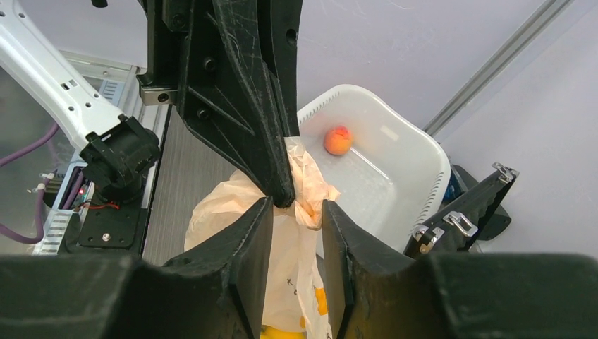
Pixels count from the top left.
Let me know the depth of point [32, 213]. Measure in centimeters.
I'd say 43.3 centimeters.
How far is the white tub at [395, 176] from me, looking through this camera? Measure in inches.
It's about 27.9 inches away.
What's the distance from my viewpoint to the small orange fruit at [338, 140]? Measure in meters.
It's about 0.683 meters away.
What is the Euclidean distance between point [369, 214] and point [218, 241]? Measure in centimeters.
Just about 59.2 centimeters.
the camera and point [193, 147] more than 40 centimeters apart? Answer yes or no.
Yes.
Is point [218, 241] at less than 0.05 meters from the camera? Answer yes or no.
No.
